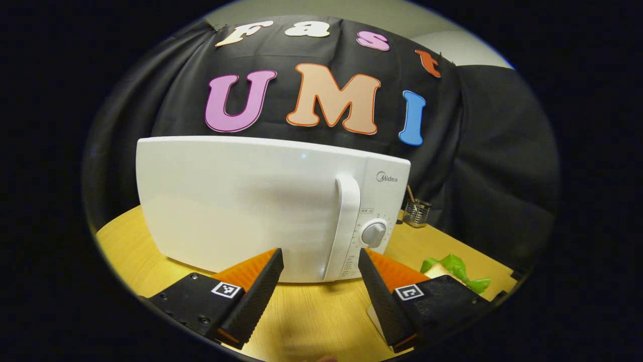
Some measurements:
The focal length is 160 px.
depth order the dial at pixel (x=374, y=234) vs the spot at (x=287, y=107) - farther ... spot at (x=287, y=107)
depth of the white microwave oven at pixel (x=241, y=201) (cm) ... 15.9
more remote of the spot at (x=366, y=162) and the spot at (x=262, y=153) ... spot at (x=366, y=162)
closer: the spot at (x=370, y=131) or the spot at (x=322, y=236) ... spot at (x=322, y=236)
